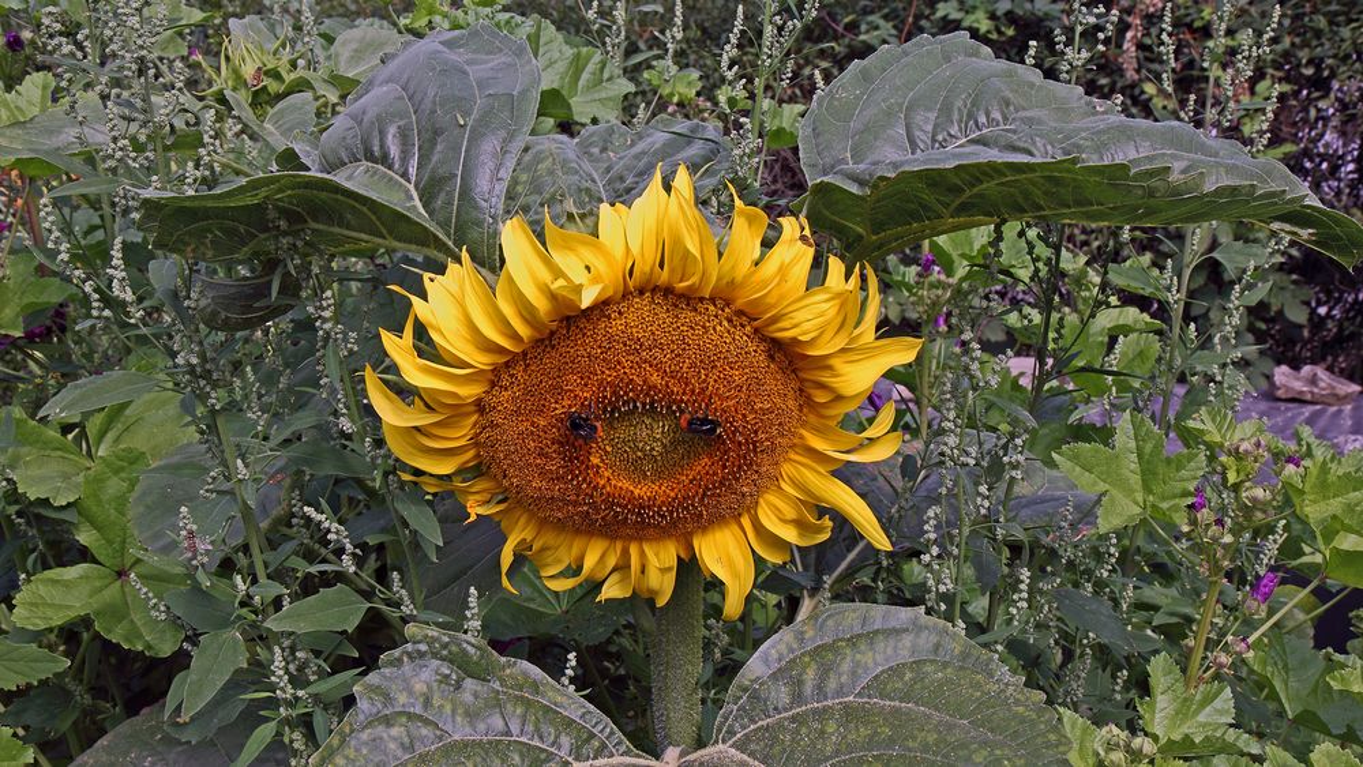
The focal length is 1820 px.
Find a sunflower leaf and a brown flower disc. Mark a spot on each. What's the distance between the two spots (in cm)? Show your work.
Sunflower leaf: pixel (385, 161), depth ~ 89.9 cm
Brown flower disc: pixel (638, 418), depth ~ 83.2 cm
Gap across the image ~ 17.9 cm
Depth gap = 89.9 - 83.2 = 6.7 cm
Straight-line distance = sqrt(gap across the image**2 + depth gap**2) = sqrt(17.9**2 + 6.7**2) = 19.1 cm
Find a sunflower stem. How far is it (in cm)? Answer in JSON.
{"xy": [679, 662], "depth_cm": 87.4}
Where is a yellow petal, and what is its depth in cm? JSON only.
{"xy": [856, 365], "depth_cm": 83.5}
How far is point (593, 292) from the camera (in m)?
0.780
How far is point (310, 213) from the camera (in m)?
0.869
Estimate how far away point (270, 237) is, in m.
0.869
